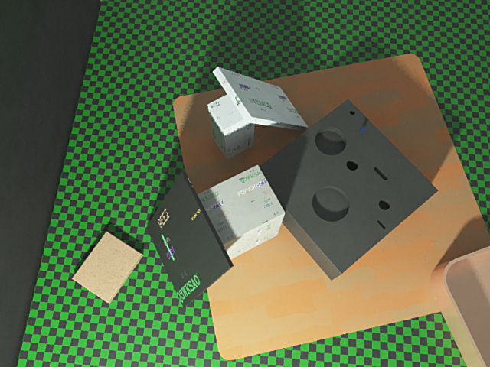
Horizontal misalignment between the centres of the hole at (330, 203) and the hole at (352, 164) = 7 centimeters
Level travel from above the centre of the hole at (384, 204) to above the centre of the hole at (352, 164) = 7 centimeters
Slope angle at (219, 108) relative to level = 0°
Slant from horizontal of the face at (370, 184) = 0°
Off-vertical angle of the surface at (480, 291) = 90°
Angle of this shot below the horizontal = 71°
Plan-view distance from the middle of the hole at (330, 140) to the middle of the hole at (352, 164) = 5 centimeters
